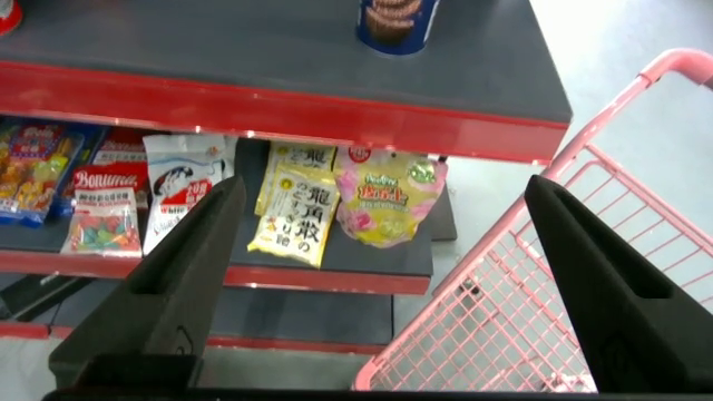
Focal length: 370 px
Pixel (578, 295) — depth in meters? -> about 0.094 meters
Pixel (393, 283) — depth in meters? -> about 0.663 meters
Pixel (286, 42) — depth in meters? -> about 0.307 meters
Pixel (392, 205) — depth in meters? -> about 0.591 meters
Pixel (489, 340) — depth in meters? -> about 1.085 meters
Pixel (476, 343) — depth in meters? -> about 1.109 meters
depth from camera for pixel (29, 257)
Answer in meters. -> about 0.621 meters
